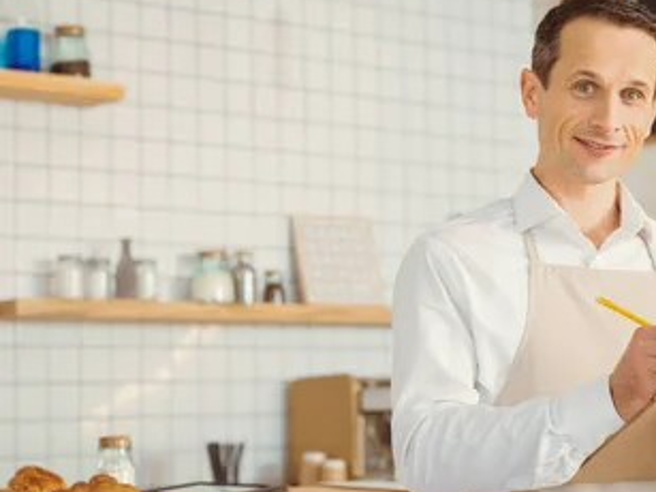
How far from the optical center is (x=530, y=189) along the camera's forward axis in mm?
2179

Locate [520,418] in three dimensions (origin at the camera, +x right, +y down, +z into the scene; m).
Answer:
(0.23, 0.21, 1.89)

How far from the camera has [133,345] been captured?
15.7 feet

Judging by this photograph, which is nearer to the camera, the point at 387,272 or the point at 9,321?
the point at 9,321

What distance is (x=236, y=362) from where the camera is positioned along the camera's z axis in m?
5.01

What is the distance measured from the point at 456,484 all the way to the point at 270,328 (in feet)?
10.5

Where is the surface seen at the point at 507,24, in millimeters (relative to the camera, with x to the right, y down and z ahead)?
(657, -810, 5746)

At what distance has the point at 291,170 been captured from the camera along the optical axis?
515 cm

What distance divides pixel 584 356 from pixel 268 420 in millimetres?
3039

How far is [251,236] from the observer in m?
5.05

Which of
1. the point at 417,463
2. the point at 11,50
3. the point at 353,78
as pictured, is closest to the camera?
the point at 417,463

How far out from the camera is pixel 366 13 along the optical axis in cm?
538

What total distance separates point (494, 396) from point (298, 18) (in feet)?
10.8

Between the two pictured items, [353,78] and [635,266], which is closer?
[635,266]

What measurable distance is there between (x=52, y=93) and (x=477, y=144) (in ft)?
5.75

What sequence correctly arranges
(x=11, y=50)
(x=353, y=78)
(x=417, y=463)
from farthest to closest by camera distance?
(x=353, y=78), (x=11, y=50), (x=417, y=463)

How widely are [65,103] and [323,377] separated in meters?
1.16

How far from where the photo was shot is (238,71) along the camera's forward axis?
16.6 ft

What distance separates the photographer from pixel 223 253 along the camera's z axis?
15.9 feet

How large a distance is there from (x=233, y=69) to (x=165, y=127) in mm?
327

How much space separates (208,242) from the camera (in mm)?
4952

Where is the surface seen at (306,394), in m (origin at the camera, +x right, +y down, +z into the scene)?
(-0.07, 0.47, 5.02)

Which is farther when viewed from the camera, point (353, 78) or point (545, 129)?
point (353, 78)
